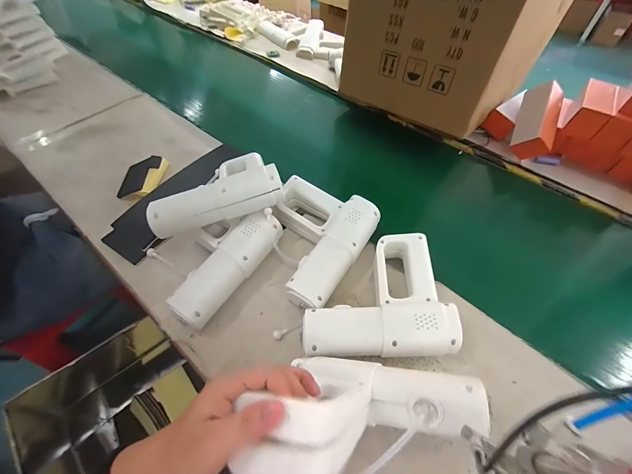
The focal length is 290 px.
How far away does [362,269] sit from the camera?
49.4cm

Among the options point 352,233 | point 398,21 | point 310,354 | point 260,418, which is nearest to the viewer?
point 260,418

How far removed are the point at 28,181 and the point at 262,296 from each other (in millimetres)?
840

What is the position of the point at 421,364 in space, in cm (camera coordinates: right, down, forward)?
(15.3, 18.3, 41.2)

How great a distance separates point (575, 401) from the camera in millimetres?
130

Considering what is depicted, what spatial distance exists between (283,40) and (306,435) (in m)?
1.236

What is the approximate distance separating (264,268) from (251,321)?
0.097 m

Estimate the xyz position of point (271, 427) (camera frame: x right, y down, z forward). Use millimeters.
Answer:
(-34, 144, 217)

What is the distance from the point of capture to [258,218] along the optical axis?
48.9cm

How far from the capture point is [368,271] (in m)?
0.494

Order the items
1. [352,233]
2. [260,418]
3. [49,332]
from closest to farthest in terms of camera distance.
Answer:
[260,418], [352,233], [49,332]

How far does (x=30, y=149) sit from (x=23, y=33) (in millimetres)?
610

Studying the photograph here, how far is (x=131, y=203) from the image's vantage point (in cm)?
57.2

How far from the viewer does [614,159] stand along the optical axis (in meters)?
0.644

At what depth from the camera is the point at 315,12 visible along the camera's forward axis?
200.5cm

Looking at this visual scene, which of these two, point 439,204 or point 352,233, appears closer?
point 352,233

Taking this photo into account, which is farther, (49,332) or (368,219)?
(49,332)

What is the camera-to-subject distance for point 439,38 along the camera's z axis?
590 mm

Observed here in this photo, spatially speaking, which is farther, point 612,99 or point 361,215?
point 612,99

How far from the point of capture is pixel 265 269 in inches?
19.84

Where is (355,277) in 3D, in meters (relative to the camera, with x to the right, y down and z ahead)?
(0.066, 0.069, 0.485)

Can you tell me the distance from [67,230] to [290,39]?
970mm

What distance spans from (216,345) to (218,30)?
1.297 meters
